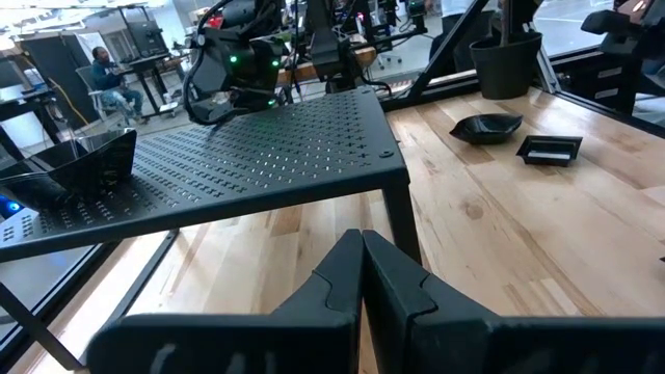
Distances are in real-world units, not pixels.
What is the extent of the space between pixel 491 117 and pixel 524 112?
10.9cm

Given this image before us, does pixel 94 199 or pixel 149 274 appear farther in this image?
pixel 149 274

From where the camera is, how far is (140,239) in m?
0.489

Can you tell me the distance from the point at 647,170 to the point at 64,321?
65.1 centimetres

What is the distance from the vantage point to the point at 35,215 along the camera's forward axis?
0.872 ft

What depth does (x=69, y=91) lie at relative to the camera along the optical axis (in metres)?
3.385

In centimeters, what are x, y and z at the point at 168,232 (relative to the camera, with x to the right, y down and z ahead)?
(-24.0, 6.0, 48.3)

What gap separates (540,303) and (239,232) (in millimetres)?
341

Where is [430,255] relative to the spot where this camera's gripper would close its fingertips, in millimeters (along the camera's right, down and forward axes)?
(81, 42, 211)

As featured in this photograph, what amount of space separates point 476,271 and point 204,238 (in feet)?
1.108

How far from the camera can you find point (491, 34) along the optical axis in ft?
2.262

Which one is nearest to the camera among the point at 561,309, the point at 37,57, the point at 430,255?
the point at 561,309

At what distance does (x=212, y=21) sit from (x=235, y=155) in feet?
0.925

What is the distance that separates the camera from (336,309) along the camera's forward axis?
0.191 ft

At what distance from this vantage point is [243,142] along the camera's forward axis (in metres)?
0.302

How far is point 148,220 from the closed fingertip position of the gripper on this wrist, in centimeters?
16.4

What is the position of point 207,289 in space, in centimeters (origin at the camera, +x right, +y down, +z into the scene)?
(-13.6, 10.5, 35.6)

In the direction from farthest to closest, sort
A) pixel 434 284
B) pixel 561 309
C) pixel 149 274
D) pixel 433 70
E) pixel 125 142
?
pixel 433 70 → pixel 149 274 → pixel 125 142 → pixel 561 309 → pixel 434 284

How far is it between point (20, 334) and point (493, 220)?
1.678ft

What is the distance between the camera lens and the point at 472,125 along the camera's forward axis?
1.648 ft

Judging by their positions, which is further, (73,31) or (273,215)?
(73,31)

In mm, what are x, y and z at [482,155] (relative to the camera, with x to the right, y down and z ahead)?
(206, -49, 468)

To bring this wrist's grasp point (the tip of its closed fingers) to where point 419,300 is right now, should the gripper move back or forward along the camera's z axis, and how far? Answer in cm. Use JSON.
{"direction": "back", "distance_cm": 4.7}

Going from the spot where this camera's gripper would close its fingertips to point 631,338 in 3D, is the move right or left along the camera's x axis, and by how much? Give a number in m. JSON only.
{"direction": "right", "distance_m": 0.022}

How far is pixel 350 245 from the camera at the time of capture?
9.1cm

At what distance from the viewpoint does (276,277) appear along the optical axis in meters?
0.346

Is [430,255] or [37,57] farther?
[37,57]
